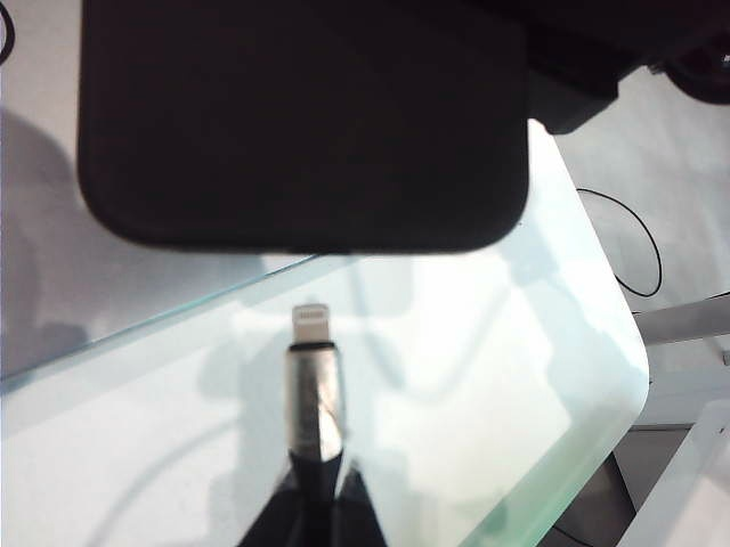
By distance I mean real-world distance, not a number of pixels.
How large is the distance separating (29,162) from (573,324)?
0.326 metres

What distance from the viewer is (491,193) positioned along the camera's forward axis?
0.095 m

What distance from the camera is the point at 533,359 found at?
330 millimetres

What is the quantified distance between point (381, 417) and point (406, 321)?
52 mm

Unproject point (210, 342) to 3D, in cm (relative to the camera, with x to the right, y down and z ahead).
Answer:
(-6.7, 2.7, 21.1)

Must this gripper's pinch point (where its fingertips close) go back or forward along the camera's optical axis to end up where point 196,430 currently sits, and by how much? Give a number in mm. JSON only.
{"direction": "forward", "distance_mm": 104}

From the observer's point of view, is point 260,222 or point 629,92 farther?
point 629,92

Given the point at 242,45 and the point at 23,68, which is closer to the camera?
the point at 242,45

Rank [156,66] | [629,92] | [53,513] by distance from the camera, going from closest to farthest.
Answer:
1. [156,66]
2. [53,513]
3. [629,92]

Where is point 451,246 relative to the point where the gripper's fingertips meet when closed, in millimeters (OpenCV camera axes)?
(23, -43, 0)

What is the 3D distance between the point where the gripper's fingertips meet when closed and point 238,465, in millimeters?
125

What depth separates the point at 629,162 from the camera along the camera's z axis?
6.267 ft

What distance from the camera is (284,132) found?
84 millimetres

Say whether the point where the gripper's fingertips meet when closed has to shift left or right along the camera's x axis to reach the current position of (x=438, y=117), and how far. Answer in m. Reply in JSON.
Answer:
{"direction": "right", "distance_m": 0.021}

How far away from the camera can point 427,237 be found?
9.2 cm

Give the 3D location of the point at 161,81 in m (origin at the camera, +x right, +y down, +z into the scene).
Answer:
(-0.032, -0.029, 0.079)

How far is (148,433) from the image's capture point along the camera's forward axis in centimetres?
18.9

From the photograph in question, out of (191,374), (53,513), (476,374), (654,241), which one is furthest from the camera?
(654,241)

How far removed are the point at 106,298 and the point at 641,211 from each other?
2.005 metres

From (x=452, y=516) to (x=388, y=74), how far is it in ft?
0.789

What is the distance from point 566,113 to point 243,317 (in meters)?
0.150

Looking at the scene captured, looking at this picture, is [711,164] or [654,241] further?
[711,164]

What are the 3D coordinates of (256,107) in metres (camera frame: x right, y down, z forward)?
(-0.019, -0.027, 0.082)

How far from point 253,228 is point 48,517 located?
14.6 centimetres

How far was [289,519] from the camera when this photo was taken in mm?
80

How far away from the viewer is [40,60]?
0.181m

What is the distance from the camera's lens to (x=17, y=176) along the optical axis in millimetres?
168
